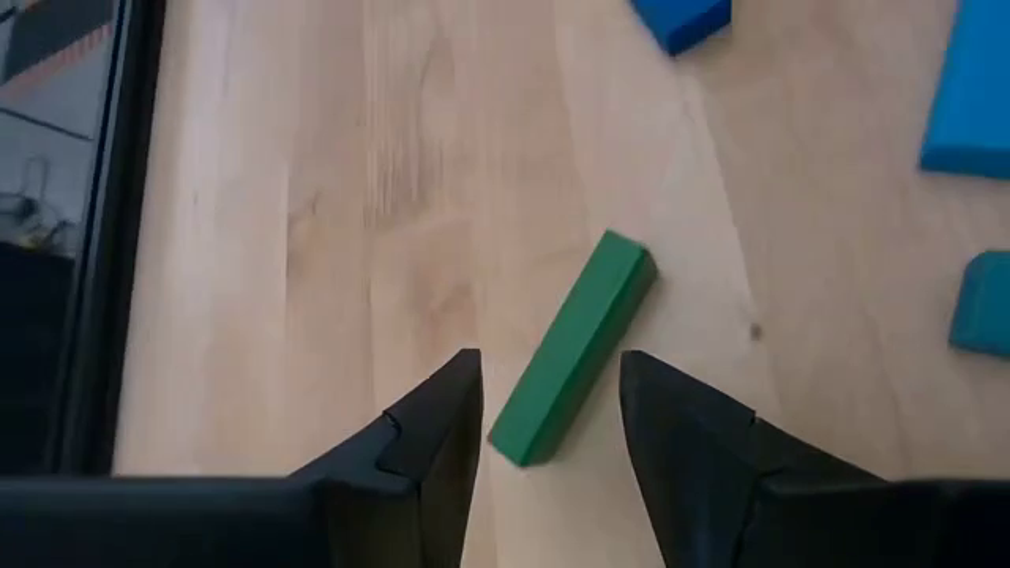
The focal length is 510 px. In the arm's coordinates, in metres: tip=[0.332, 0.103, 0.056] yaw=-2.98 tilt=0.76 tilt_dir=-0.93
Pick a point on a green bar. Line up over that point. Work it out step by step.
Green bar: pixel (575, 347)
Spot straight below the gripper: (621, 402)
Error right in the image ≈ -0.008 m
Error up in the image ≈ 0.014 m
Image right, in the arm's axes = (cos(yaw), sin(yaw)) = (cos(-2.98), sin(-2.98)) = (-0.987, -0.161)
Image up, in the arm's axes = (-sin(yaw), cos(yaw)) = (0.161, -0.987)
Move = error right × image right + error up × image up = -0.008 × (-0.987, -0.161) + 0.014 × (0.161, -0.987) = (0.010, -0.013) m
Target = tip + move = (0.332, 0.103) + (0.010, -0.013) = (0.342, 0.090) m
Length of the move = √(0.010² + (-0.013)²) = 0.016 m
Lined up already (within 0.02 m)? 0.016 < 0.02, so yes
